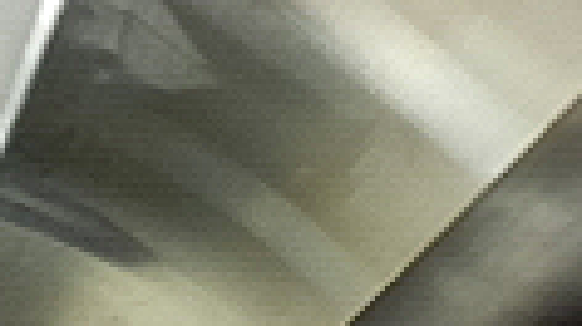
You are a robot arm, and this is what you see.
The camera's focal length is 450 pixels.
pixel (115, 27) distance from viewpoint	11.3 cm
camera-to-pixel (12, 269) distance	15.5 cm
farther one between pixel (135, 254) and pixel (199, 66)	Pixel (135, 254)
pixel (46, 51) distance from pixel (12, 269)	8.7 cm
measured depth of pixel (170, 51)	12.5 cm
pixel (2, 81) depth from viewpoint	11.1 cm
